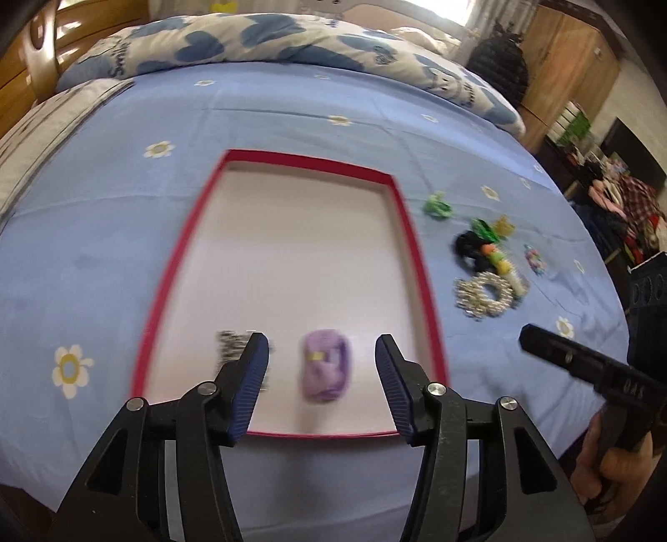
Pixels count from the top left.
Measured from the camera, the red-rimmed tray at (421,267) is 0.225 m away.
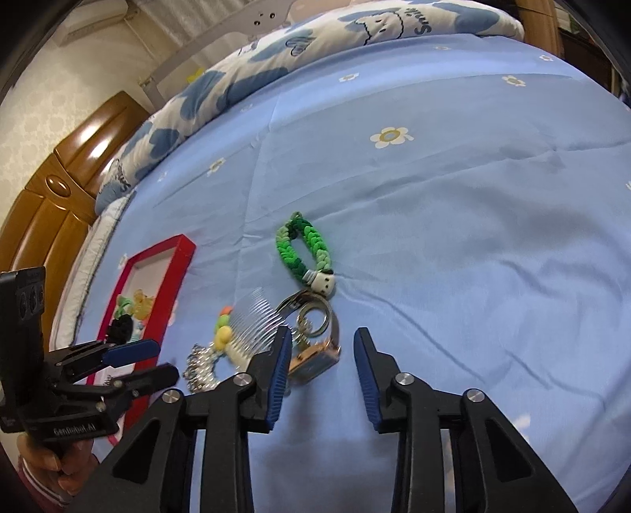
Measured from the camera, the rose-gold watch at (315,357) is 0.135 m away.
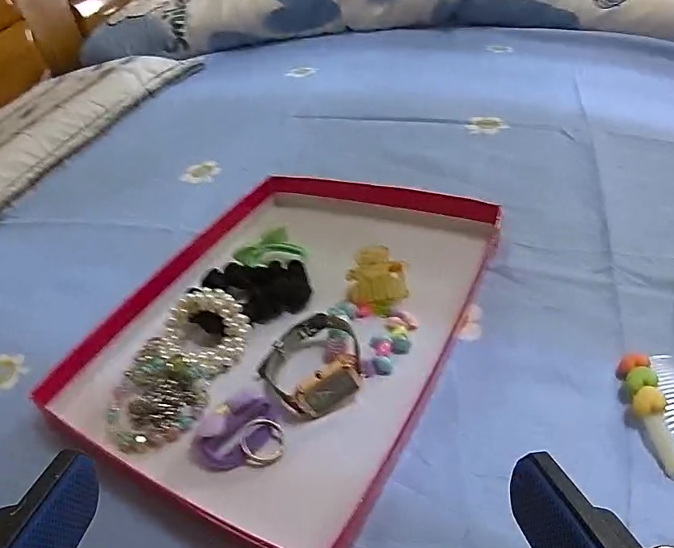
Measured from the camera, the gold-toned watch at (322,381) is 0.249 m away.
